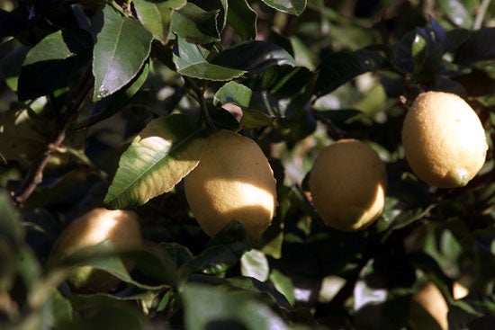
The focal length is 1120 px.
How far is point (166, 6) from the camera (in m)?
0.750
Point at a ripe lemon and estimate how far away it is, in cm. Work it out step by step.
Pixel: (232, 185)
Edges: (220, 130), (252, 242)
Span in the image = sqrt((252 - 220)**2 + (242 - 130)**2) = 116 px
Real span ~ 8.1 cm
Depth = focal length * real span / span in the image = 1120 * 8.1 / 116 = 78.2 cm
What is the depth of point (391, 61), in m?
0.953
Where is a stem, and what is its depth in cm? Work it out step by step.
Pixel: (54, 142)
Edges: (16, 203), (90, 68)
Span in the image = sqrt((90 - 16)**2 + (203 - 68)**2) = 154 px
Real span ~ 12.7 cm
Depth = focal length * real span / span in the image = 1120 * 12.7 / 154 = 92.4 cm
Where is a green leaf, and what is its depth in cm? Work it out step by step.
Pixel: (156, 161)
Edges: (109, 206), (193, 125)
Span in the image = sqrt((193 - 109)**2 + (206 - 125)**2) = 117 px
Real span ~ 8.2 cm
Depth = focal length * real span / span in the image = 1120 * 8.2 / 117 = 78.5 cm
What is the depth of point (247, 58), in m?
0.836
